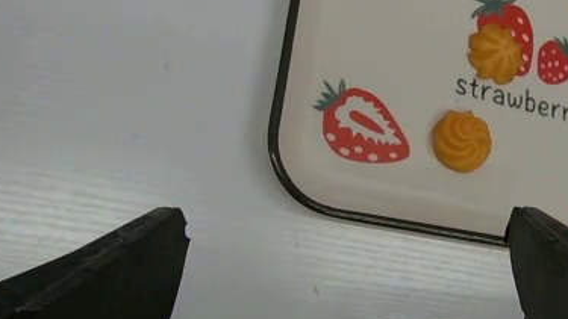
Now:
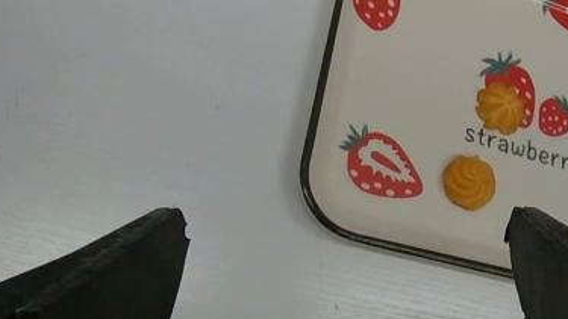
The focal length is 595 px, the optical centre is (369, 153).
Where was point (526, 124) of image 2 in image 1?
[523, 72]
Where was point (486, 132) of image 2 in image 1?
[480, 82]
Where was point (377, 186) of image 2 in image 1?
[358, 151]
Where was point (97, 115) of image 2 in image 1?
[20, 81]
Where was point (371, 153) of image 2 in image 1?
[350, 113]
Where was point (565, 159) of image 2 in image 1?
[567, 109]
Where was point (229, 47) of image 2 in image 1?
out of view
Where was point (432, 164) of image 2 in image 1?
[419, 122]
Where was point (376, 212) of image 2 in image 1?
[357, 180]
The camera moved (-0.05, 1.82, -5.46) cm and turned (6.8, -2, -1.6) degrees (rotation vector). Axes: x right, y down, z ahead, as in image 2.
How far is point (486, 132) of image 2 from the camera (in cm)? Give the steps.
Same point in image 1: (480, 82)
Lens distortion: small
Corrected for the turn = (480, 82) rotated by (-6.8, 2, 1.6) degrees = (502, 156)
Shift in y = 156 − 132 = 24 px
Pixels from centre = 156 − 153 = 3 px
Depth = (focal length × move down − pixels from centre × move ahead) ÷ shift = (595 × 1.82 − 3 × (-5.46)) ÷ 24 = (1082.9 − (-16.38)) ÷ 24 = 1099.28 ÷ 24 = 45.8 cm
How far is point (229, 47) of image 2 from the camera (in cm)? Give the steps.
Same point in image 1: out of view, so can't triangulate
Estimated depth ≈ 41.4 cm
